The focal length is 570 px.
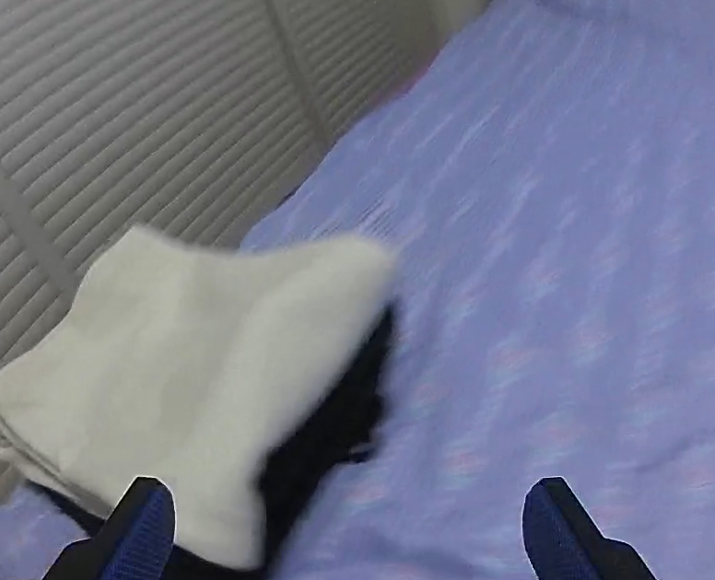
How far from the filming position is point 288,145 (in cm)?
151.3

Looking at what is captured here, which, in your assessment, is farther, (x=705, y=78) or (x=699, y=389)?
(x=705, y=78)

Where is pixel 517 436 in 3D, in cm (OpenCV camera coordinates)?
(9.0, 8.1, 30.2)

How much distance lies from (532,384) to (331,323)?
0.410 feet

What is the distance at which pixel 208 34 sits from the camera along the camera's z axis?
3.980ft

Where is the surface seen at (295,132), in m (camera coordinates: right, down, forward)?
(-0.169, -0.436, 1.519)

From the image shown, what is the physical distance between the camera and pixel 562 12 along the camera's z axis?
2.871 ft

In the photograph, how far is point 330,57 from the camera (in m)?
1.592

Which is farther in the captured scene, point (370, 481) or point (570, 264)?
point (570, 264)

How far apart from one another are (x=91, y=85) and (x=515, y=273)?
955 millimetres

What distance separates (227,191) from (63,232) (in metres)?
0.457

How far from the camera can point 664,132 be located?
0.492 metres

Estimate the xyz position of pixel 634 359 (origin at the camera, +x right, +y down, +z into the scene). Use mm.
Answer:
(168, 40, 314)

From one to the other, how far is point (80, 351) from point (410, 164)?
1.196 ft

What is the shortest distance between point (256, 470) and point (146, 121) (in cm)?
104.3

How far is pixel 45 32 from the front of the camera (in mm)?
877

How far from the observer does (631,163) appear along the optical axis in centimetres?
46.5

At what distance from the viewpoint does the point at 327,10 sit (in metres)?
1.550

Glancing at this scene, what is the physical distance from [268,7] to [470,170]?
109.2cm

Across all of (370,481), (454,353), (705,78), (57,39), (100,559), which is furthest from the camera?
(57,39)

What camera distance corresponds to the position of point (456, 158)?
55.4cm

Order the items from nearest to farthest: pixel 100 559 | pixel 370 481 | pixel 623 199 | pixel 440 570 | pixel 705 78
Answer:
pixel 100 559, pixel 440 570, pixel 370 481, pixel 623 199, pixel 705 78

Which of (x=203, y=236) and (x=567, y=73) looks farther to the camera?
(x=203, y=236)
